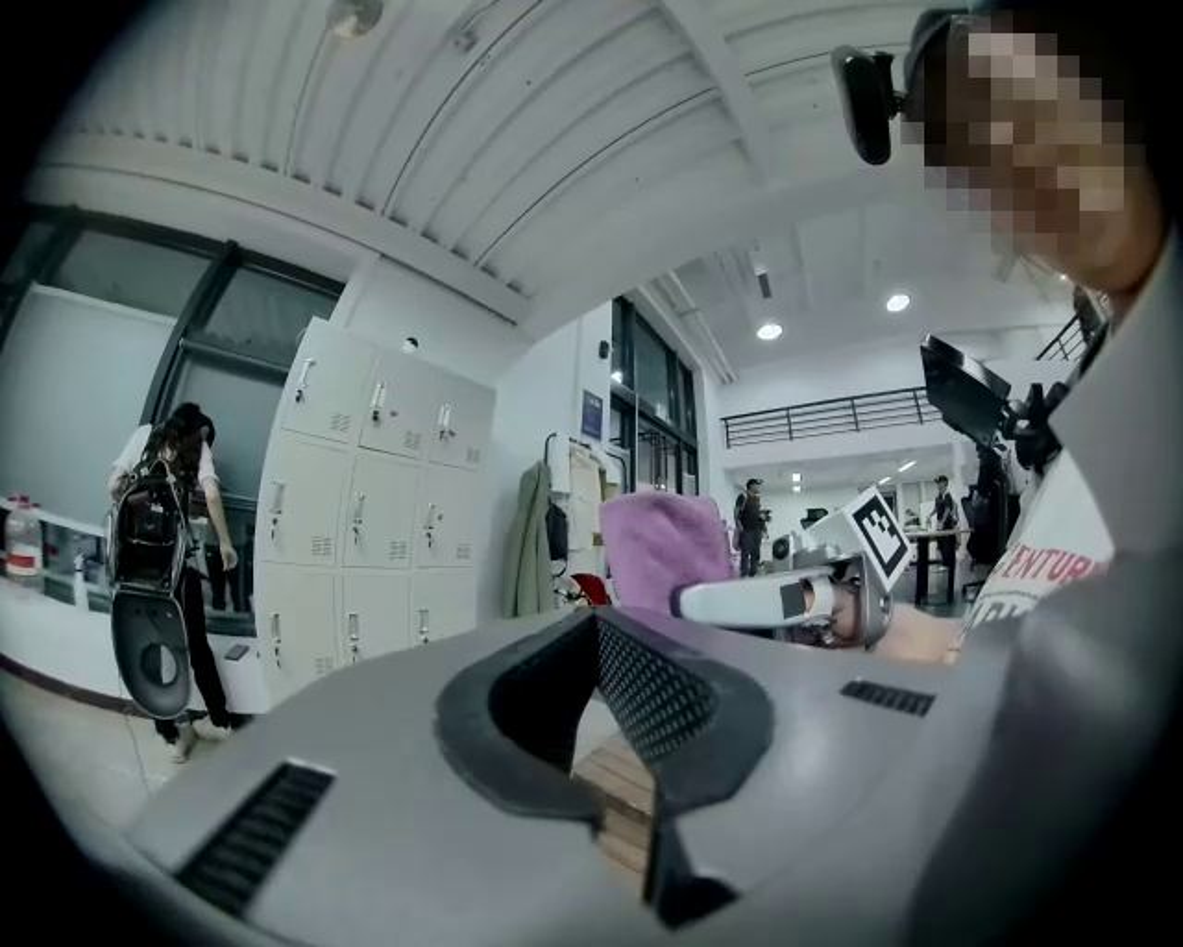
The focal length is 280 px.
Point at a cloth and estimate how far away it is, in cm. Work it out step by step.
Position in the image: (662, 541)
Edge pixels: (657, 493), (675, 589)
Apparent size = √((675 − 657)² + (589 − 493)²) = 98 px
Physical size ≈ 5.9 cm
Distance = focal length × physical size / apparent size = 280 × 5.9 / 98 = 16.9 cm
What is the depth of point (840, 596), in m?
0.14
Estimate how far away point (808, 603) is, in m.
0.14
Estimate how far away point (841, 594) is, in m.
0.14
